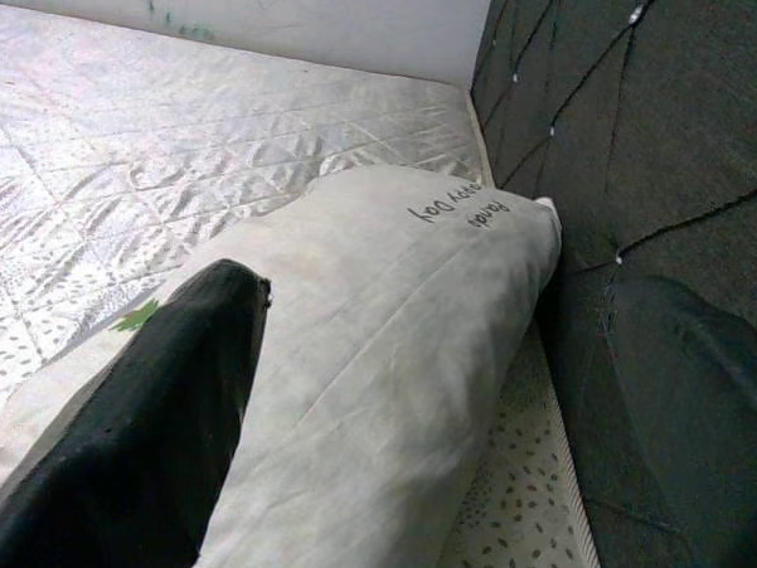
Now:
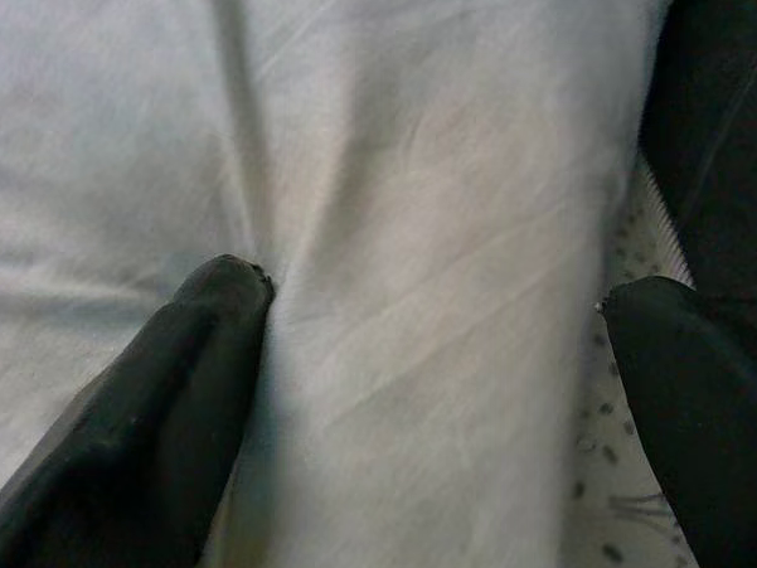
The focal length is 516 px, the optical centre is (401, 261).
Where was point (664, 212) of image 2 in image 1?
[566, 438]
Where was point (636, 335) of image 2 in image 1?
on the gripper
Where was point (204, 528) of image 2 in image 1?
on the gripper
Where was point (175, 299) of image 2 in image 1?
on the gripper
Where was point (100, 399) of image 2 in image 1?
on the gripper
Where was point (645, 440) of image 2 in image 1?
on the gripper
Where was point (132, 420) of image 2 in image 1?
on the gripper
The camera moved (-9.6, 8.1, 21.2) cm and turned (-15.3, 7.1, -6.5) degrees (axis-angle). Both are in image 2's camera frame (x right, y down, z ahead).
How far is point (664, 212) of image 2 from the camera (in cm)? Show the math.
Match in image 1: (566, 438)
Lens distortion: small
Corrected for the turn = (566, 438) rotated by (15.3, -7.1, 6.5) degrees = (479, 303)
Shift in x = 479 - 664 = -185 px
Pixels from centre = 479 - 401 = 78 px
Depth = (focal length * move right - pixels from centre * move ahead) / shift = (516 * (-9.6) - 78 * 21.2) / (-185) = (-4953.6 - 1653.6) / (-185) = -6607.2 / (-185) = 35.7 cm
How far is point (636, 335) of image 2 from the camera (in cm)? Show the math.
Match in image 1: it moves with the camera, so can't triangulate
Estimated depth ~ 9.1 cm
